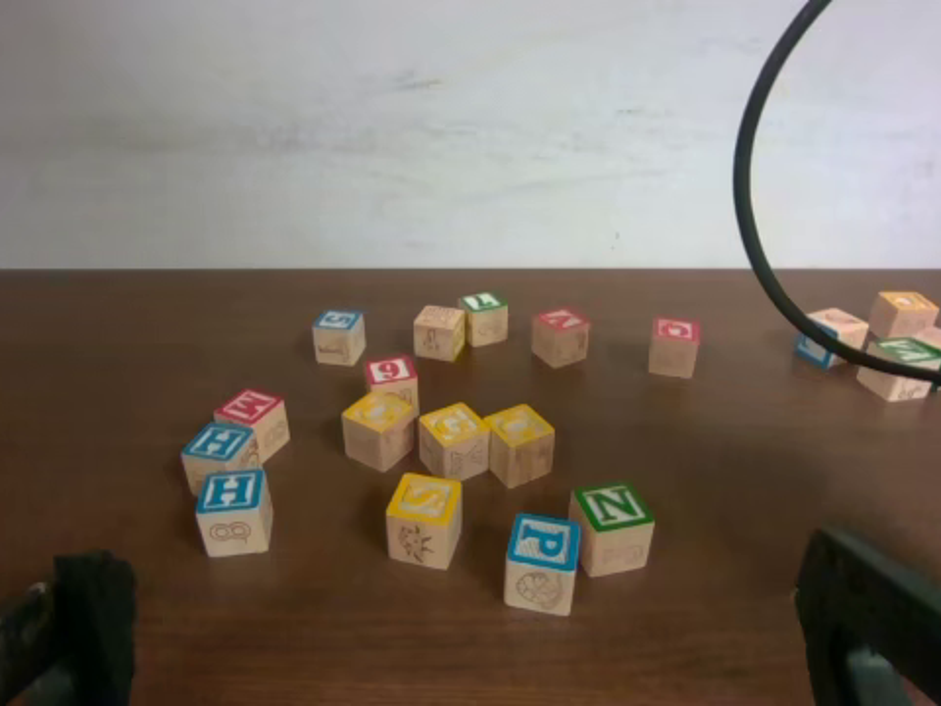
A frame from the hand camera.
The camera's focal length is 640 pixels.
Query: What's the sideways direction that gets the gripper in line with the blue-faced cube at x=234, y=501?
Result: Left.
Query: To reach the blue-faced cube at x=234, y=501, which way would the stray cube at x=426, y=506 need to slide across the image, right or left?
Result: Left.
